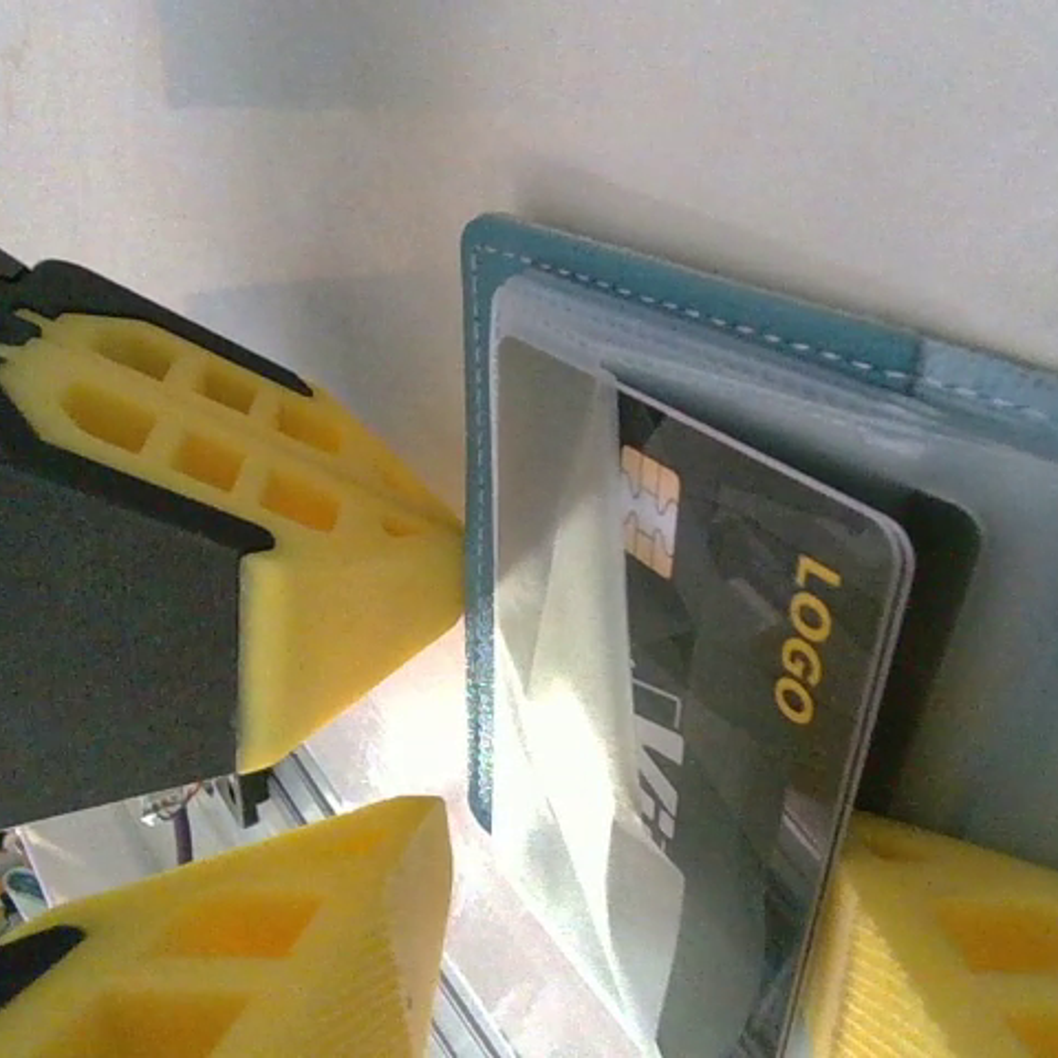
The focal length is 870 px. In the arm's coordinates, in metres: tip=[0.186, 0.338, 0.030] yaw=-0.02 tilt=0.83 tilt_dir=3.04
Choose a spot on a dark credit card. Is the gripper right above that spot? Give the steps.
Dark credit card: at (757, 706)
Going straight down, the gripper lands at: (670, 807)
Error right in the picture: about 0.011 m
Error up in the picture: about 0.019 m
Picture right, in the arm's axes = (cos(yaw), sin(yaw)) = (cos(-0.02), sin(-0.02)) = (1.000, -0.020)
Picture up, in the arm's axes = (-sin(yaw), cos(yaw)) = (0.020, 1.000)
Move = error right * picture right + error up * picture up = 0.011 * (1.000, -0.020) + 0.019 * (0.020, 1.000) = (0.011, 0.019) m
New position = tip + move = (0.186, 0.338) + (0.011, 0.019) = (0.197, 0.357) m
Distance to move = sqrt(0.011^2 + 0.019^2) = 0.022 m
Lined up (within 0.02 m)? 0.022 >= 0.02, so no
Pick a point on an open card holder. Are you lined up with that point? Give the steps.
Open card holder: at (706, 298)
Going straight down, the gripper lands at: (670, 807)
Error right in the picture: about -0.005 m (measured parallel to the ground, though from here the point appears right of the landing spot)
Error up in the picture: about 0.055 m
Picture right, in the arm's axes = (cos(yaw), sin(yaw)) = (cos(-0.02), sin(-0.02)) = (1.000, -0.020)
Picture up, in the arm's axes = (-sin(yaw), cos(yaw)) = (0.020, 1.000)
Move = error right * picture right + error up * picture up = -0.005 * (1.000, -0.020) + 0.055 * (0.020, 1.000) = (-0.004, 0.055) m
New position = tip + move = (0.186, 0.338) + (-0.004, 0.055) = (0.182, 0.393) m
Distance to move = sqrt((-0.004)^2 + 0.055^2) = 0.055 m
Lined up (within 0.02 m)? 0.055 >= 0.02, so no
